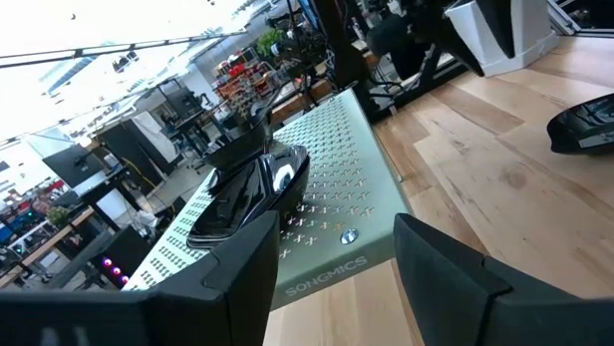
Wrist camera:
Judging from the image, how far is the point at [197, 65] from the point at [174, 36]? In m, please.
0.61
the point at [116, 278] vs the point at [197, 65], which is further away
point at [197, 65]
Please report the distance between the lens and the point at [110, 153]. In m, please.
3.73
